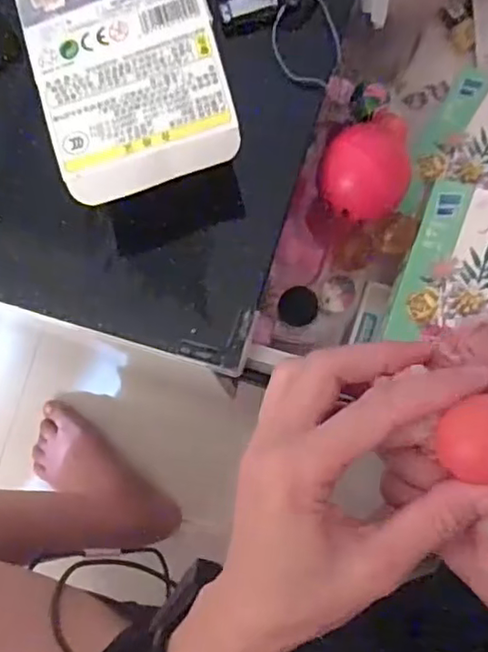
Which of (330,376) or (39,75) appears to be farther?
(39,75)

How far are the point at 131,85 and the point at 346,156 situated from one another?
145 mm

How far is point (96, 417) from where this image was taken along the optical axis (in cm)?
71.9

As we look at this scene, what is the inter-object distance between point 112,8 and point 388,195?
0.662ft

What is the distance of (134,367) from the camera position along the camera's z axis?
0.726 meters

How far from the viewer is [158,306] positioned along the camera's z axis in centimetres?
39.3

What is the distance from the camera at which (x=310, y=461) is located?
220 millimetres

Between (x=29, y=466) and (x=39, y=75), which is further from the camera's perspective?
(x=29, y=466)

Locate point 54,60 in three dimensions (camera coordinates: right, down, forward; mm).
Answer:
(-105, -143, 349)

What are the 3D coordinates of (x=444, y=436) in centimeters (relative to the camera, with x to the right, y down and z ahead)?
(7.5, 4.3, 22.5)

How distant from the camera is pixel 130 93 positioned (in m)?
0.342

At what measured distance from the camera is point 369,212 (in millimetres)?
422

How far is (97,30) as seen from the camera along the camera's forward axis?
13.86 inches

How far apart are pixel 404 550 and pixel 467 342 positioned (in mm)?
89

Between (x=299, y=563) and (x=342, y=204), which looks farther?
(x=342, y=204)

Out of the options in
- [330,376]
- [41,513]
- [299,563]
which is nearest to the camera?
[299,563]

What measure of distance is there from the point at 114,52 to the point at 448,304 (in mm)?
265

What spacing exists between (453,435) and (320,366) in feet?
0.192

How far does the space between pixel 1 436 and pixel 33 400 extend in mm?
60

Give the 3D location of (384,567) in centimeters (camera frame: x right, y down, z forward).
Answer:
(5.4, 9.3, 22.0)

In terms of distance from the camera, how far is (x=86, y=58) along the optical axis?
349 millimetres

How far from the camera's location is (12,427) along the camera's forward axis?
709 millimetres

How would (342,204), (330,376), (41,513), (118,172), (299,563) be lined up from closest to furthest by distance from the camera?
1. (299,563)
2. (330,376)
3. (118,172)
4. (342,204)
5. (41,513)
